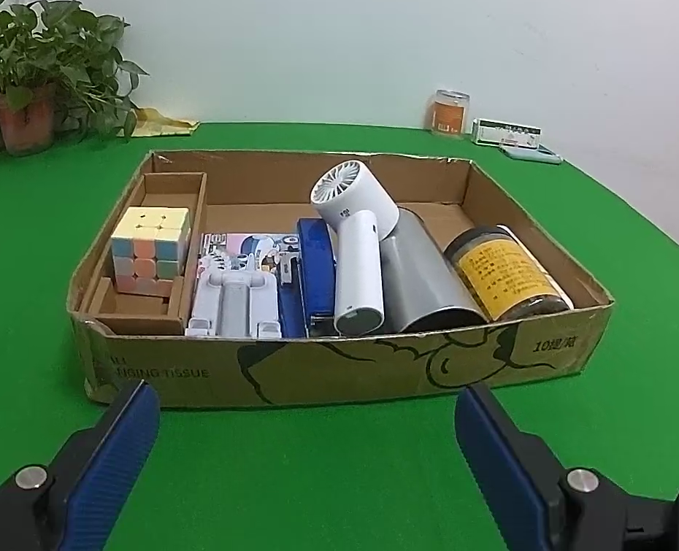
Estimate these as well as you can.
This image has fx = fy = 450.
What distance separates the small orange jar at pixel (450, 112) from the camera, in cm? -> That's 96.3 cm.
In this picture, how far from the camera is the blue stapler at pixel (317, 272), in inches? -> Roughly 12.7 in.
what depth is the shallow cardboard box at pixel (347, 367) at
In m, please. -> It's roughly 0.294 m from the lens.
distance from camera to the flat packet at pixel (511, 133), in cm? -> 97.1 cm.
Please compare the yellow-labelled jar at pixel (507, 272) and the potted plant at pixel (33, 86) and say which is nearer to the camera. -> Pretty sure it's the yellow-labelled jar.
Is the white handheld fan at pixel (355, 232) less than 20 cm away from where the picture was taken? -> no
